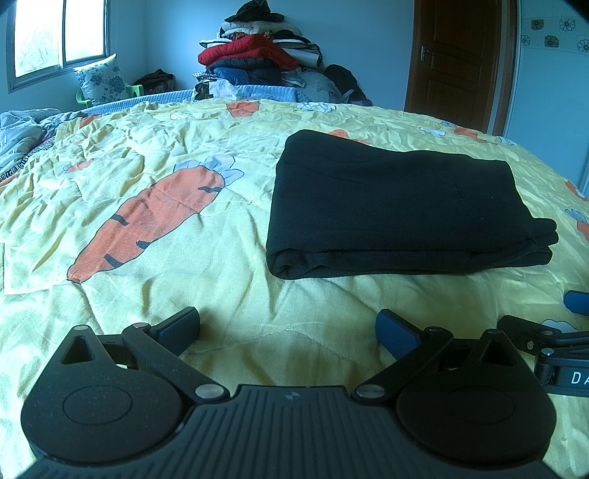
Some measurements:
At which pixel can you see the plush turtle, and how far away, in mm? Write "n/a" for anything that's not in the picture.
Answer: n/a
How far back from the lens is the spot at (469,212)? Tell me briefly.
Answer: Maybe 198 mm.
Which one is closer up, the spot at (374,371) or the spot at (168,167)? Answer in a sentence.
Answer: The spot at (374,371) sits closer.
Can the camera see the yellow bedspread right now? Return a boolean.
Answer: True
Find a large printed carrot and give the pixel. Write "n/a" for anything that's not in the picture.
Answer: (155,217)
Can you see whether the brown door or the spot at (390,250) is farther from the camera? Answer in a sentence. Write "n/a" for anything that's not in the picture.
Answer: The brown door is more distant.
